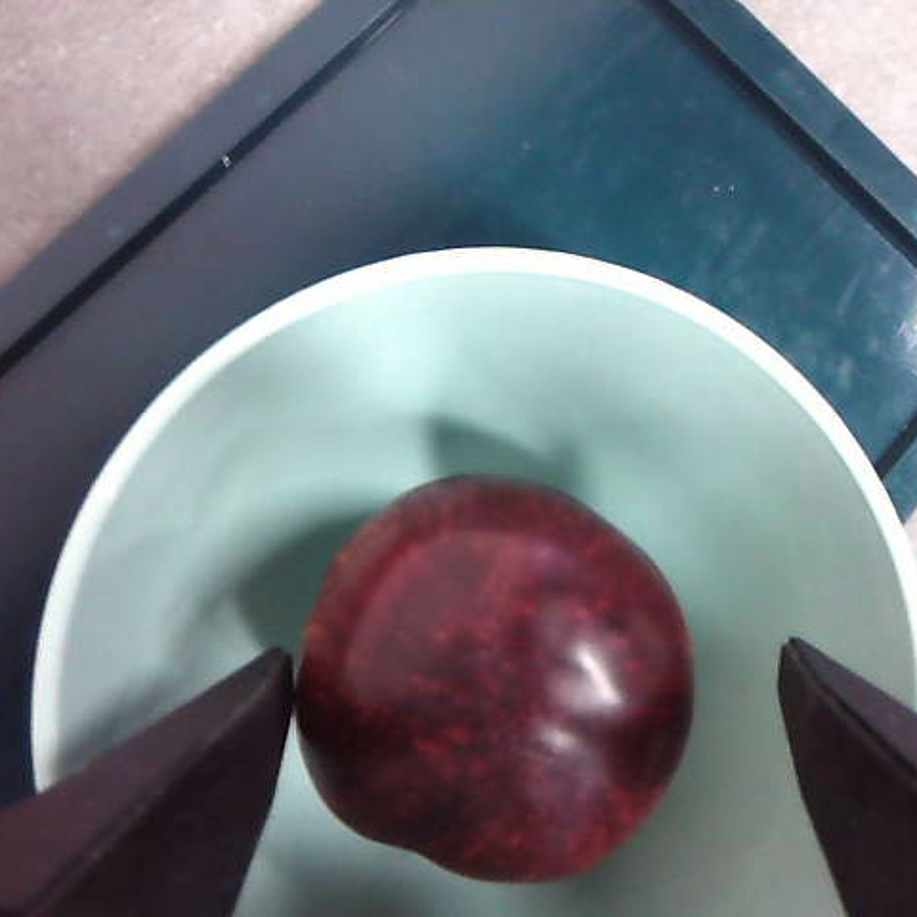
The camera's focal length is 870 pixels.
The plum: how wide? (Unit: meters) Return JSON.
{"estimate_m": 0.055}
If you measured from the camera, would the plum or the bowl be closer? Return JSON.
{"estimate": "plum"}
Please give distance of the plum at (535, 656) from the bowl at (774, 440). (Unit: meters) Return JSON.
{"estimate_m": 0.054}
